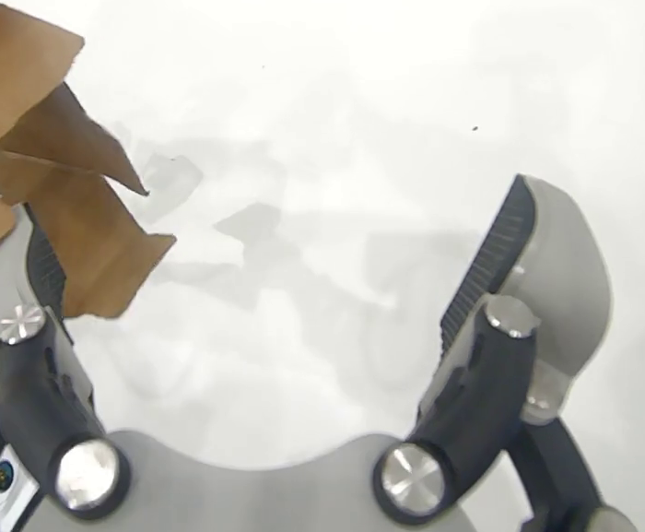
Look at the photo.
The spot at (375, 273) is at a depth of 30.6 centimetres.
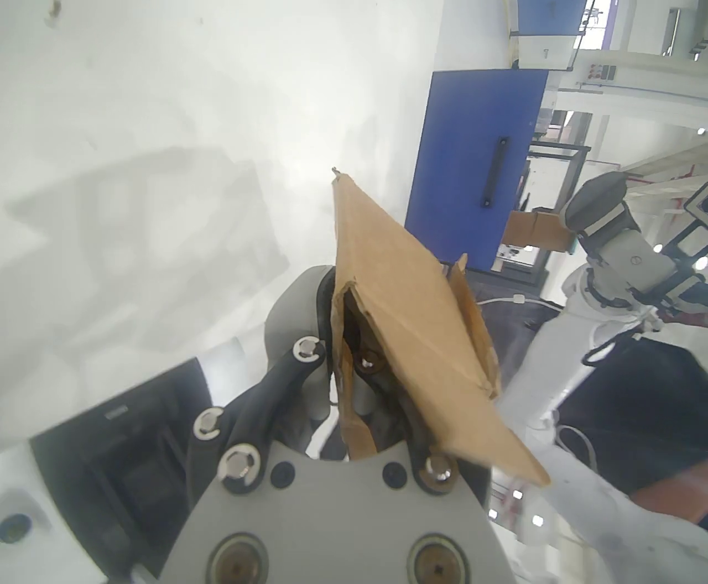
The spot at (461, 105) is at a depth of 54.5 centimetres.
